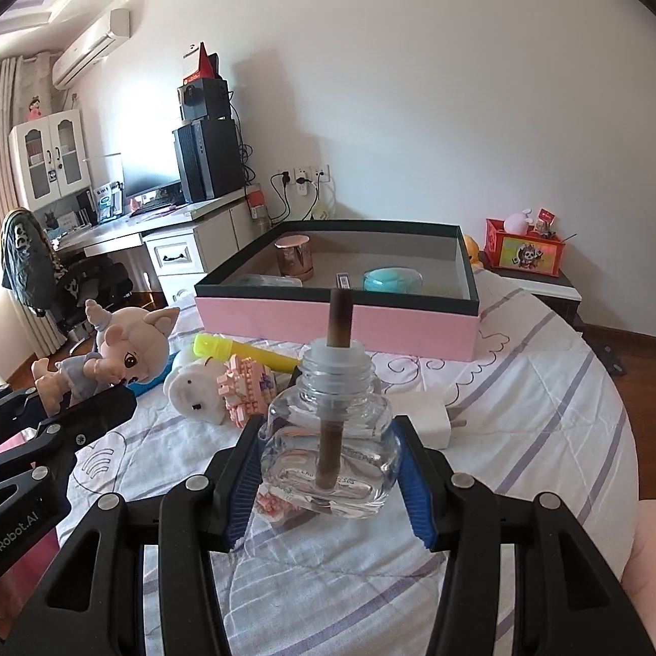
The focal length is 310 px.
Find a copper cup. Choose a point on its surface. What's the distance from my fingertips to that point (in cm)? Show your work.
Where the fingertips would meet: at (329, 431), depth ~ 12.9 cm
Copper cup: at (294, 258), depth ~ 39.3 cm
Forward = object depth - fingertip depth = 39.3 - 12.9 = 26.4 cm
Right of the fingertips ~ -4.3 cm
Down from the fingertips ~ -14.9 cm
Distance = sqrt(forward**2 + right**2 + down**2) = sqrt(26.4**2 + (-4.3)**2 + (-14.9)**2) = 30.6 cm
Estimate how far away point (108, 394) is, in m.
0.116
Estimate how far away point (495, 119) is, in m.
0.926
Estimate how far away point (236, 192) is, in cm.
126.9
